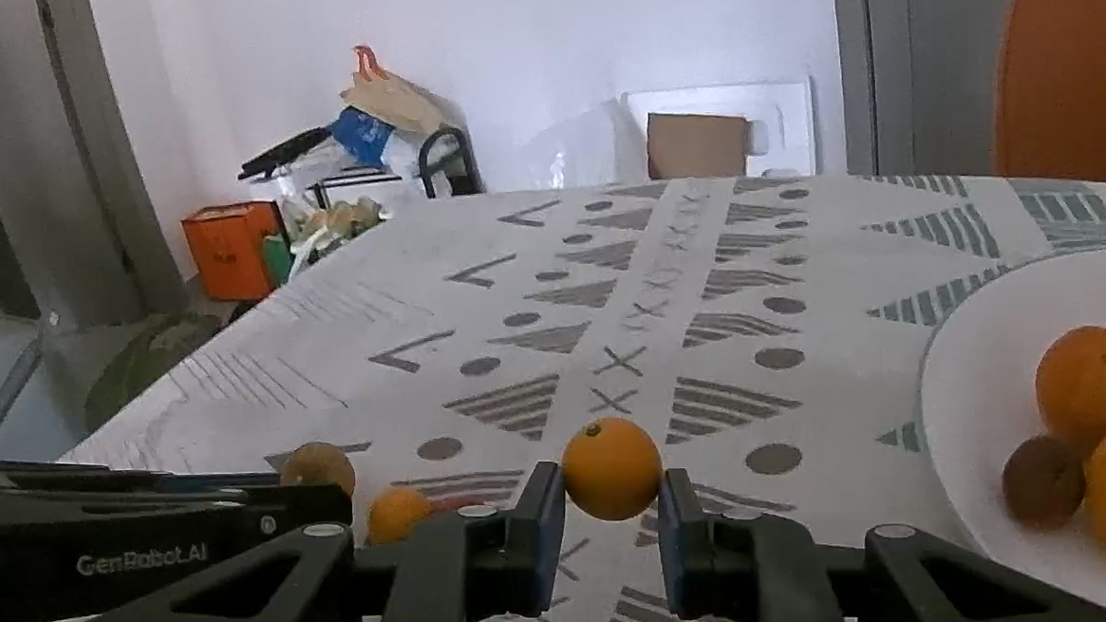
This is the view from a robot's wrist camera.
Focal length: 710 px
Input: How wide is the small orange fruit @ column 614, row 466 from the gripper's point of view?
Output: 2 centimetres
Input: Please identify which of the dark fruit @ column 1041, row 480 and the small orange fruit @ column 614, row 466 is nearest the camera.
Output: the small orange fruit
